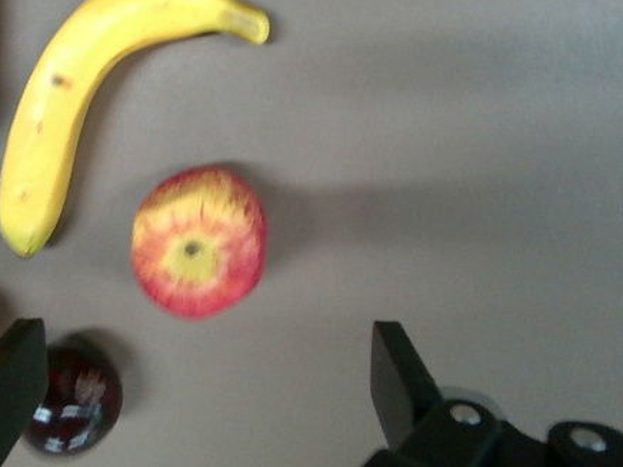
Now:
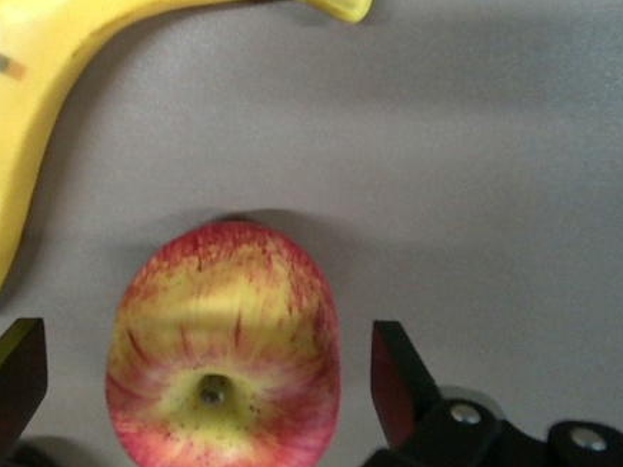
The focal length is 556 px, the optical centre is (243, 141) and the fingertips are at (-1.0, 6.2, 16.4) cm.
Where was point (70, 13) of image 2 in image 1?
[97, 49]
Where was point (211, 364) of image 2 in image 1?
[189, 232]
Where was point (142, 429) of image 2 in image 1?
[155, 273]
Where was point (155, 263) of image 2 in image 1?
[155, 191]
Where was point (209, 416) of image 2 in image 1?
[190, 262]
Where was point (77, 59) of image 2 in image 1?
[100, 76]
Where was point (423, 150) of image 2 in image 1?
[312, 117]
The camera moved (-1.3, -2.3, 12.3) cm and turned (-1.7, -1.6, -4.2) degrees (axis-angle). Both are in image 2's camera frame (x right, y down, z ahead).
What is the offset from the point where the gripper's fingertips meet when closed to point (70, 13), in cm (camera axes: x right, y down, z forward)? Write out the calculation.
Match in image 1: (97, 49)
Lens distortion: small
Corrected for the turn = (97, 49) rotated by (1.7, 1.6, 4.2) degrees = (120, 23)
Parallax in x = 120 − 70 = 50 px
Pixels from centre = 120 − 243 = -123 px
Depth = (focal length × move right − pixels from centre × move ahead) / parallax = (556 × (-1.3) − (-123) × 12.3) / 50 = (-722.8 − (-1512.9)) / 50 = 790.1 / 50 = 15.8 cm
Right of the camera = (x − centre x) × depth / focal length = (70 − 243) × 15.8 / 556 = -4.9 cm
Down from the camera = (y − centre y) × depth / focal length = (13 − 141) × 15.8 / 556 = -3.6 cm
From the fingertips = (right, down, depth) − fingertips = (-4.9, -3.6, 15.8) − (-1.0, 6.2, 16.4) = (-3.9, -9.8, -0.6) cm
Would closing now pinch that exact spot? no
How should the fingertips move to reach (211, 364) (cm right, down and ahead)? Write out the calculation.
Match in image 1: (189, 232)
Lens distortion: small
Corrected for the turn = (189, 232) rotated by (1.7, 1.6, 4.2) degrees = (199, 211)
Parallax in y = 211 − 364 = -153 px
Pixels from centre = 211 − 141 = 70 px
Depth = (focal length × move down − pixels from centre × move ahead) / parallax = (556 × (-2.3) − 70 × 12.3) / (-153) = (-1278.8 − 861) / (-153) = -2139.8 / (-153) = 14.0 cm
Right of the camera = (x − centre x) × depth / focal length = (211 − 243) × 14.0 / 556 = -0.8 cm
Down from the camera = (y − centre y) × depth / focal length = (364 − 141) × 14.0 / 556 = 5.6 cm
From the fingertips = (right, down, depth) − fingertips = (-0.8, 5.6, 14.0) − (-1.0, 6.2, 16.4) = (0.2, -0.6, -2.4) cm
Would closing now pinch that exact spot? yes
